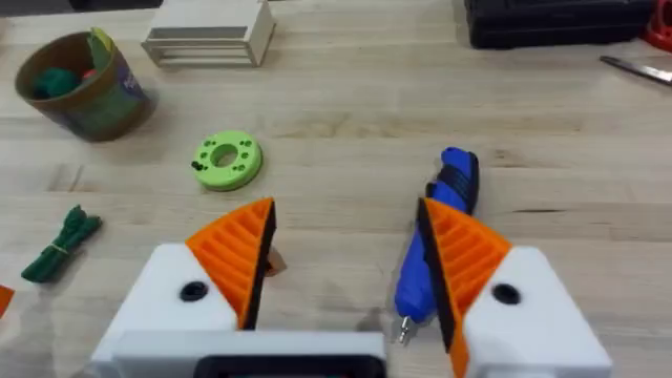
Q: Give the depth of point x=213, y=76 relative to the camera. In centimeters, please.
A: 61.6
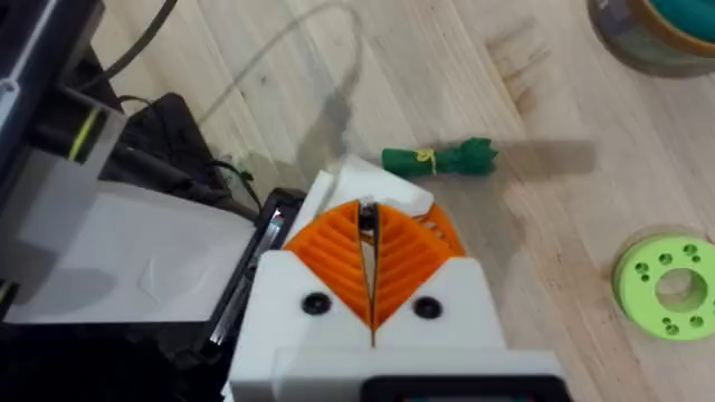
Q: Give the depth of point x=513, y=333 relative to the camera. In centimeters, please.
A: 38.4
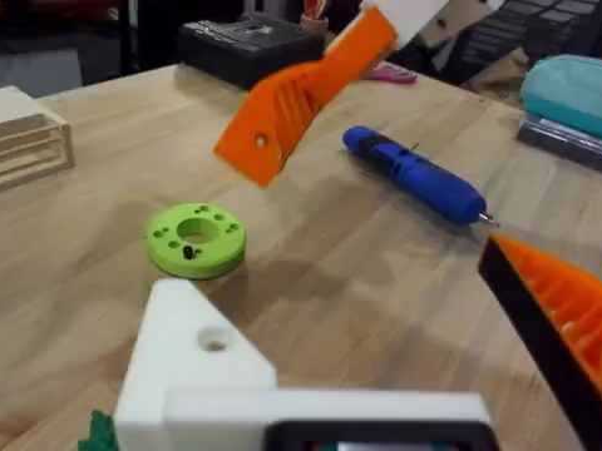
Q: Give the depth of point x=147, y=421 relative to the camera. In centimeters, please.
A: 10.1
